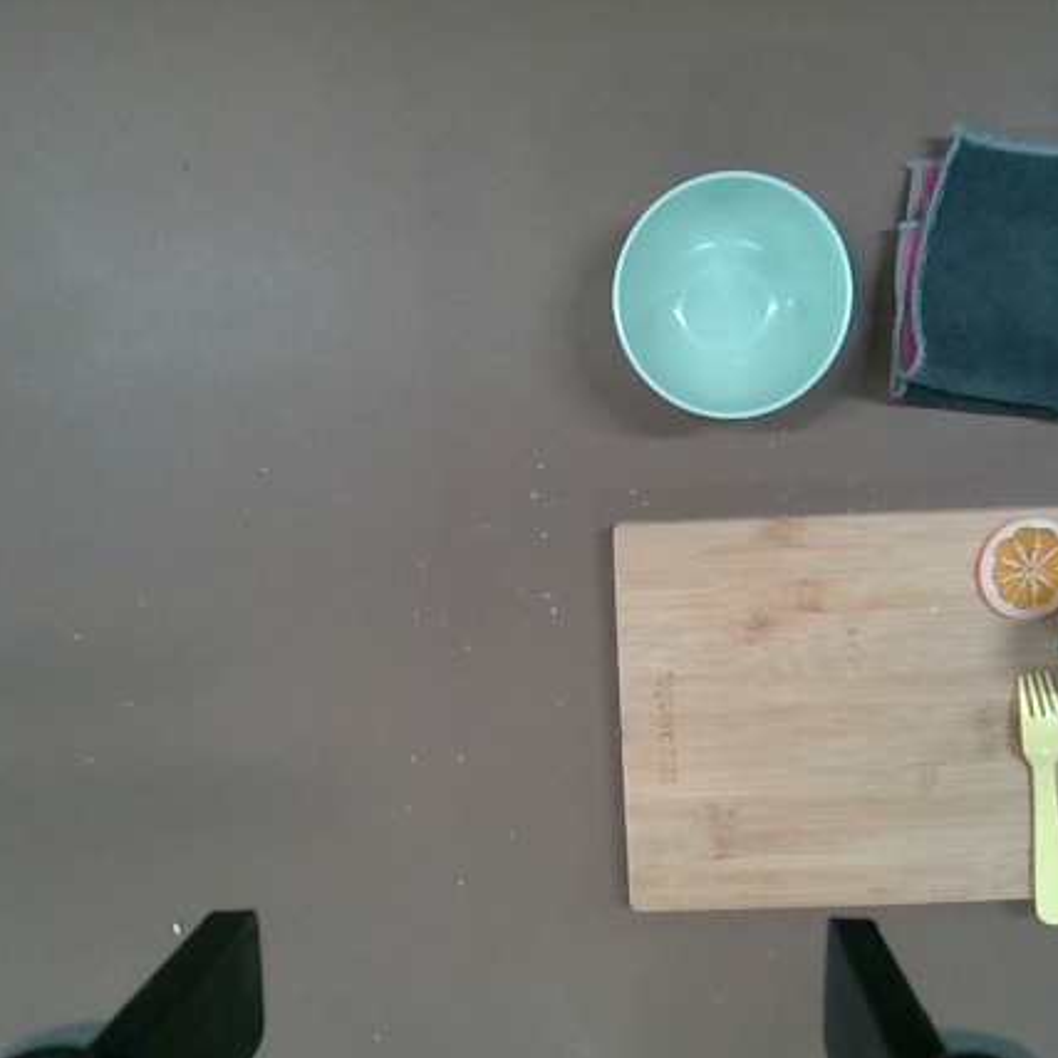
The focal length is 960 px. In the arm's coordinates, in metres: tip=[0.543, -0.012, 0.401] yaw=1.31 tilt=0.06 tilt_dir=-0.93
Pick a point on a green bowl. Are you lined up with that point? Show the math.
Green bowl: pixel (734, 271)
Where the gripper would land: (615, 585)
Error right in the image ≈ 0.067 m
Error up in the image ≈ 0.171 m
Image right, in the arm's axes = (cos(yaw), sin(yaw)) = (cos(1.31), sin(1.31)) = (0.258, 0.966)
Image up, in the arm's axes = (-sin(yaw), cos(yaw)) = (-0.966, 0.258)
Move = error right × image right + error up × image up = 0.067 × (0.258, 0.966) + 0.171 × (-0.966, 0.258) = (-0.148, 0.109) m
Target = tip + move = (0.543, -0.012) + (-0.148, 0.109) = (0.395, 0.097) m
Distance to move = √((-0.148)² + 0.109²) = 0.184 m
Lined up (within 0.02 m)? 0.184 ≥ 0.02, so no
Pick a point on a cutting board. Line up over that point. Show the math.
Cutting board: pixel (821, 672)
Where the gripper would land: (615, 585)
Error right in the image ≈ 0.119 m
Error up in the image ≈ -0.052 m
Image right, in the arm's axes = (cos(yaw), sin(yaw)) = (cos(1.31), sin(1.31)) = (0.258, 0.966)
Image up, in the arm's axes = (-sin(yaw), cos(yaw)) = (-0.966, 0.258)
Move = error right × image right + error up × image up = 0.119 × (0.258, 0.966) + (-0.052) × (-0.966, 0.258) = (0.081, 0.102) m
Target = tip + move = (0.543, -0.012) + (0.081, 0.102) = (0.624, 0.090) m
Distance to move = √(0.081² + 0.102²) = 0.130 m
Already lined up (within 0.02 m)? 0.130 ≥ 0.02, so no
